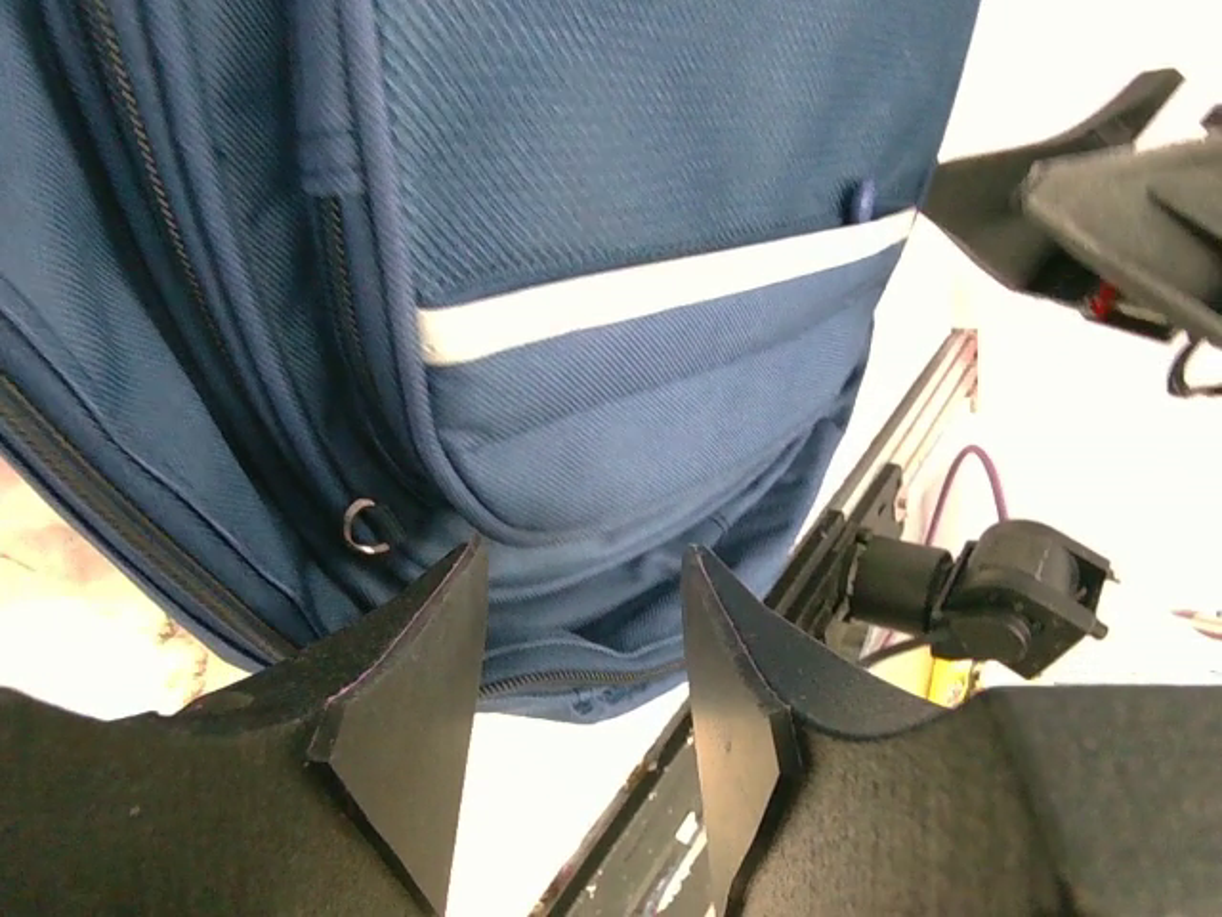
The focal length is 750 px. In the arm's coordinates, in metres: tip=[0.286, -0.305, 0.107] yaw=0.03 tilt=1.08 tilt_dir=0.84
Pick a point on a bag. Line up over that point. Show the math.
Bag: at (375, 281)
Going straight down, the gripper lands at: (542, 552)
Error right in the image: about -0.038 m
Error up in the image: about 0.053 m
Image right, in the arm's axes = (cos(yaw), sin(yaw)) = (cos(0.03), sin(0.03)) = (1.000, 0.030)
Image up, in the arm's axes = (-sin(yaw), cos(yaw)) = (-0.030, 1.000)
Move = error right * image right + error up * image up = -0.038 * (1.000, 0.030) + 0.053 * (-0.030, 1.000) = (-0.040, 0.052) m
Goal = tip + move = (0.286, -0.305) + (-0.040, 0.052) = (0.246, -0.253) m
Length of the move = sqrt((-0.040)^2 + 0.052^2) = 0.066 m
Lined up before moving (within 0.02 m)? 0.066 >= 0.02, so no
